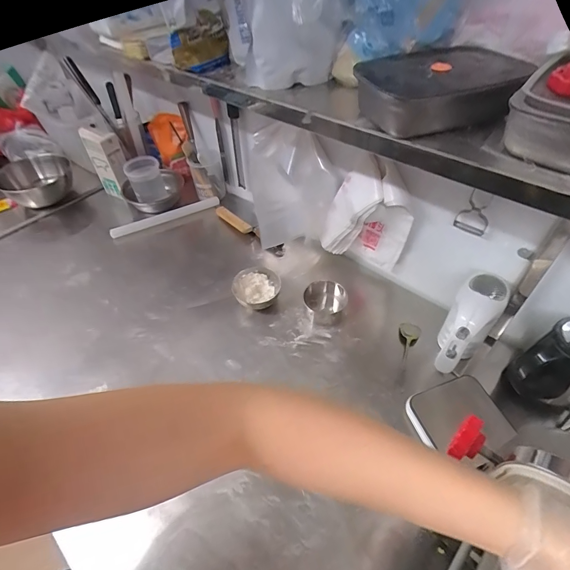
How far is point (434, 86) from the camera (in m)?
0.408
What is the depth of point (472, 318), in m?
0.631
